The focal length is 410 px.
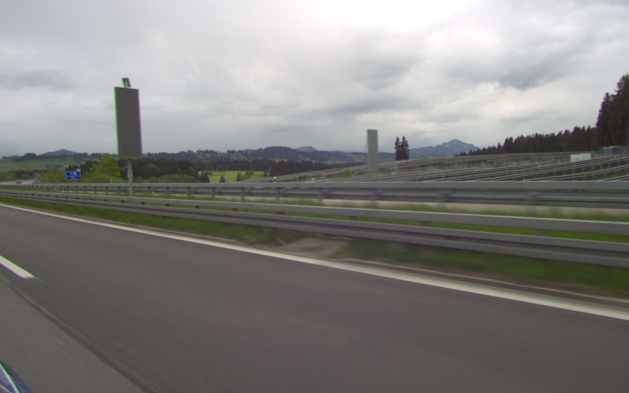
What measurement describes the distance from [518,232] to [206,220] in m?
8.27

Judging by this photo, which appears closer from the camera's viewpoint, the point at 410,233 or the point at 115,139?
the point at 410,233

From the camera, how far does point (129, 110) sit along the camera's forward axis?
1946 centimetres

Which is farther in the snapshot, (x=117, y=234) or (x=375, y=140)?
(x=375, y=140)

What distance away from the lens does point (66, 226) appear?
1566 centimetres

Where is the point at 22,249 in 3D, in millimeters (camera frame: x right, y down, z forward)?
(-6654, 1154, 9851)

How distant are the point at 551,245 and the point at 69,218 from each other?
1977 centimetres

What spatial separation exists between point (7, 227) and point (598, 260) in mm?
18261

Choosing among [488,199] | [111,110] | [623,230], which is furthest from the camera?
[111,110]

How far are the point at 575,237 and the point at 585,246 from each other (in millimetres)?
176

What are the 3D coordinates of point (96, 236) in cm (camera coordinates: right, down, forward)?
(-638, 112, 1250)

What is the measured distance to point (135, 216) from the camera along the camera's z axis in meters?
15.2

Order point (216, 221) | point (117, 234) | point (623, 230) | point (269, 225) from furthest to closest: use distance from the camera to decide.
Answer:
1. point (117, 234)
2. point (216, 221)
3. point (269, 225)
4. point (623, 230)

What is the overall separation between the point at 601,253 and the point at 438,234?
233cm

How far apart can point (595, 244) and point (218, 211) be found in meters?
8.99

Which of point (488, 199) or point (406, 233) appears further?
point (488, 199)

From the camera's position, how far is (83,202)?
21.5m

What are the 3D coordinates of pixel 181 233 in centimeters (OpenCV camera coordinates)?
(-378, 101, 1204)

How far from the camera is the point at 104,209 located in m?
17.7

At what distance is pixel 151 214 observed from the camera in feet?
47.2

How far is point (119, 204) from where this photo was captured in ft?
59.7

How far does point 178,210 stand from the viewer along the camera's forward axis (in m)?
13.1

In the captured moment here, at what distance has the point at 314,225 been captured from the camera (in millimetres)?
8999
